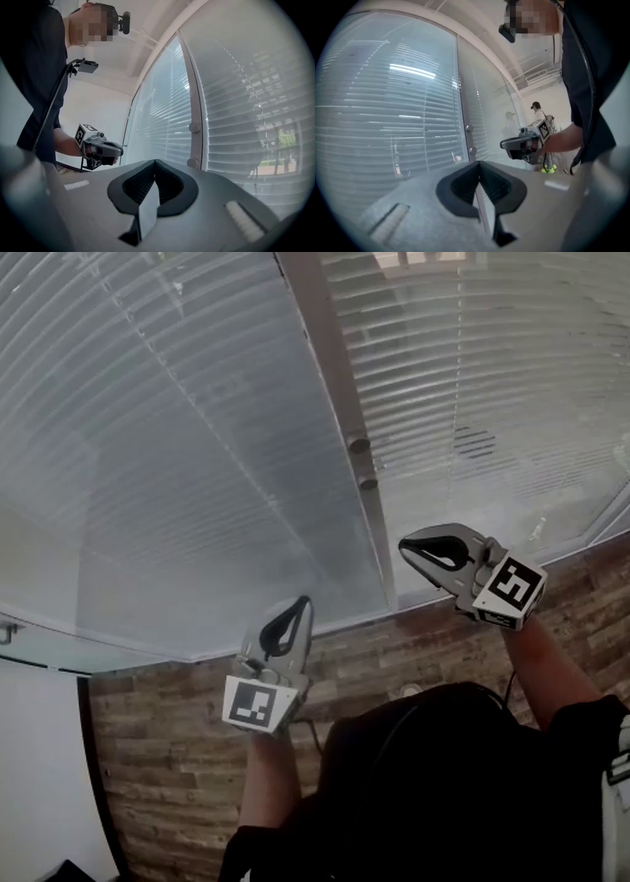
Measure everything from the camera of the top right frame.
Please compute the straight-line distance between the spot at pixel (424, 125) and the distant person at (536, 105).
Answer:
186.9 cm
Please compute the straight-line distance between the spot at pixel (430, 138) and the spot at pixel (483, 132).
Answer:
27.0 cm
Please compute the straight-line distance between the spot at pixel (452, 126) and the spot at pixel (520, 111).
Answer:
157.3 cm
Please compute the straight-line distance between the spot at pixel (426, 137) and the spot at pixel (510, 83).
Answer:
198.9 cm
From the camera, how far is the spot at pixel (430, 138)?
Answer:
22.9 cm
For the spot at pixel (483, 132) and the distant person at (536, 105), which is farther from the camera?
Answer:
the distant person at (536, 105)
